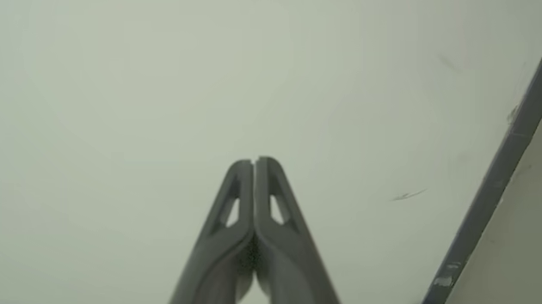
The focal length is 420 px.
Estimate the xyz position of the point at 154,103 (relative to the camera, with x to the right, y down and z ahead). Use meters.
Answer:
(-0.206, -0.086, 0.748)

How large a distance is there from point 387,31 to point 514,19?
0.20m

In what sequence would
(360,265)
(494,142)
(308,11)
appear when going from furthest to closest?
(360,265) → (494,142) → (308,11)

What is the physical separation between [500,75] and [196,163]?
546 mm

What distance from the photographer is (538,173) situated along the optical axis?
784 mm

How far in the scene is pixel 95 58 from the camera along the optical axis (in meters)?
0.70

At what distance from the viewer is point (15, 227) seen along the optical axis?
855 millimetres

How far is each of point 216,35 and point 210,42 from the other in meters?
0.01

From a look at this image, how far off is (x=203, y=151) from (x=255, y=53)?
20.7 centimetres

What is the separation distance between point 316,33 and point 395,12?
0.12 meters

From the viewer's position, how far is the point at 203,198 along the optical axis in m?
0.85

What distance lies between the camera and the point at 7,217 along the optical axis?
842 mm

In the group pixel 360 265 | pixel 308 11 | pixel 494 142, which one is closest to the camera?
pixel 308 11

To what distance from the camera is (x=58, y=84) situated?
72.1 cm

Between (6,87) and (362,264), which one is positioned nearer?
(6,87)

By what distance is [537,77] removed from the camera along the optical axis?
0.76m

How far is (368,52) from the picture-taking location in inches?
28.38

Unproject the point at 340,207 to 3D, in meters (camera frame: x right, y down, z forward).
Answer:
(0.138, 0.112, 0.870)

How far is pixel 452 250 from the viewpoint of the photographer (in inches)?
36.74

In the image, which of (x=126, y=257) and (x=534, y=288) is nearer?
(x=534, y=288)

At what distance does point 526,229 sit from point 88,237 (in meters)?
0.86

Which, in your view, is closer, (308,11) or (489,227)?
(308,11)

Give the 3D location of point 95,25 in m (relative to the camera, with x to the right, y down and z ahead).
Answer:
(-0.280, -0.202, 0.675)
